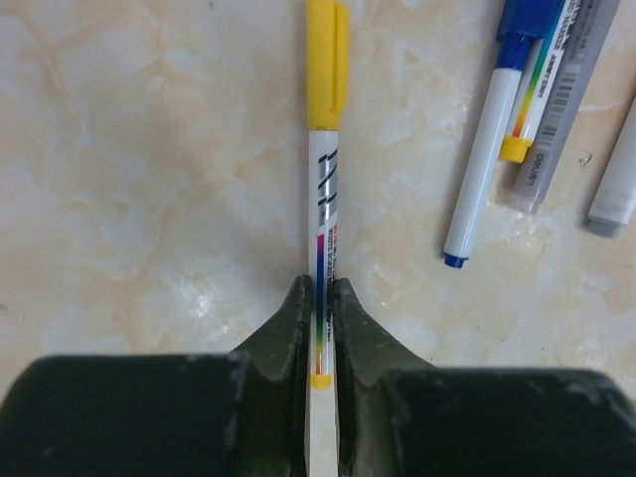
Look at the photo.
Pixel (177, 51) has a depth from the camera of 13.0 cm.
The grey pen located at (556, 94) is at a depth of 13.2 cm.
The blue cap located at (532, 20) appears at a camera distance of 12.2 cm.
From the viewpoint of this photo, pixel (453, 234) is 14.4 cm away.
